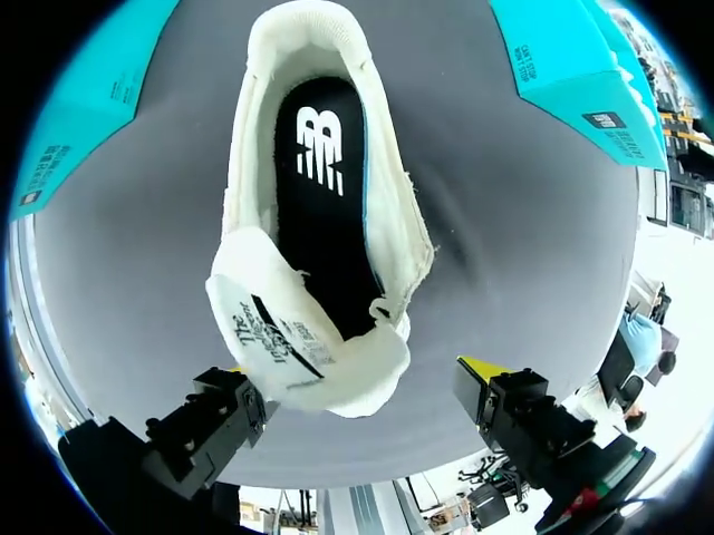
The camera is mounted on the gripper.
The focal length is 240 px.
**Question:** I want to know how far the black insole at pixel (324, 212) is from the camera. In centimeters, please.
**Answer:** approximately 14.1 cm

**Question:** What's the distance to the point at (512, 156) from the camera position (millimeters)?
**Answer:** approximately 189 mm

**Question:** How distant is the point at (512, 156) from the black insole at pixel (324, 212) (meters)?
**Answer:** approximately 0.200 m

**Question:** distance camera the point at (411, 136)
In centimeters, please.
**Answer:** approximately 16.8 cm

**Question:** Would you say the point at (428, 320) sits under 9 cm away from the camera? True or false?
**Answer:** false

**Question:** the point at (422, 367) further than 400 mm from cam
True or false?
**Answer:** false

